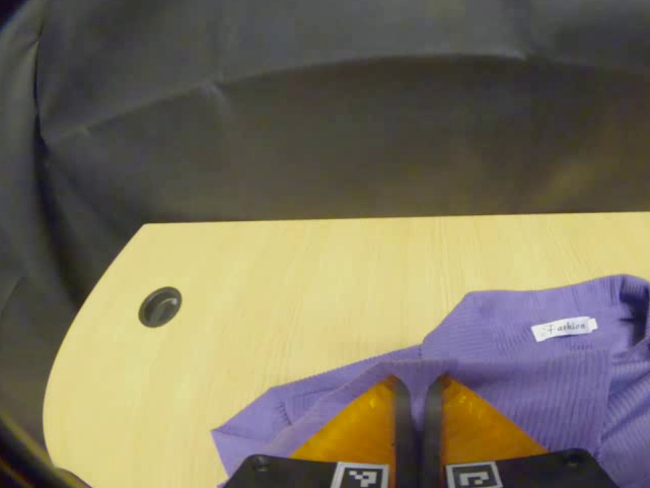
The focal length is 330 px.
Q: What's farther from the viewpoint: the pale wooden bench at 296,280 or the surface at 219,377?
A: The pale wooden bench at 296,280 is further away.
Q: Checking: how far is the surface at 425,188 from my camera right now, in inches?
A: It's roughly 12.2 inches from the lens.
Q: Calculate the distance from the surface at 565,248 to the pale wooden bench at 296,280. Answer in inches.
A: Straight line: 10.0 inches.
